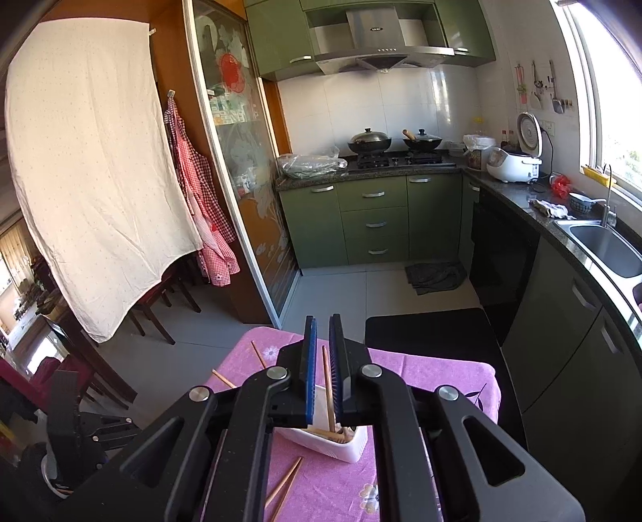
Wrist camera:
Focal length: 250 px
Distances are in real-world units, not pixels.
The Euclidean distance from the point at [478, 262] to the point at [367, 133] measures 1.12 m.
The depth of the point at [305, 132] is 1.86 m.
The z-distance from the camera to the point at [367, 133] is 1.52 m.
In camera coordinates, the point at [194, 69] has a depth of 0.74 m.
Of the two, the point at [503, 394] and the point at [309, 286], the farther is the point at [309, 286].
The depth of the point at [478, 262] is 1.26 m.
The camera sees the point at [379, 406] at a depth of 0.06 m.
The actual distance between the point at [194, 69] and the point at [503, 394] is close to 2.07 m.
